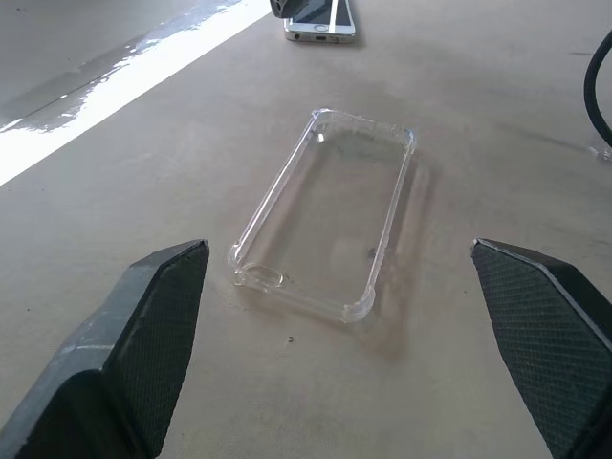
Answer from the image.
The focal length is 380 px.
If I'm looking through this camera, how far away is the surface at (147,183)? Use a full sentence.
The z-distance from the camera to the surface at (147,183) is 18.1 centimetres.
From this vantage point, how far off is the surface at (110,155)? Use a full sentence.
From the lens, the surface at (110,155) is about 19.2 centimetres away.
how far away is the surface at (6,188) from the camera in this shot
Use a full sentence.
The camera depth at the surface at (6,188) is 17.2 centimetres.
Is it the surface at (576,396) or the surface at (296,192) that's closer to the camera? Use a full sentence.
Between the surface at (576,396) and the surface at (296,192), the lens is nearest to the surface at (576,396).
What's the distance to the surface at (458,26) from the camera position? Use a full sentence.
Judging by eye, the surface at (458,26) is 31.0 centimetres from the camera.
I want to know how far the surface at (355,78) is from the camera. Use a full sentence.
The range from the camera to the surface at (355,78) is 25.2 centimetres.
